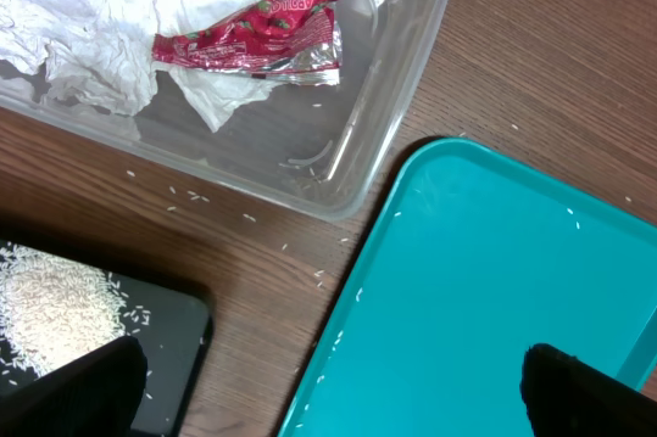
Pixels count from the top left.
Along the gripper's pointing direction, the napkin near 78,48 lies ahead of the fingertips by 225 mm.
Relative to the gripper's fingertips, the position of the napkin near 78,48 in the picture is higher.
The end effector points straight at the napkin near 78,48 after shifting 178 mm to the left and 59 mm up.
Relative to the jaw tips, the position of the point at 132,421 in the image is lower.
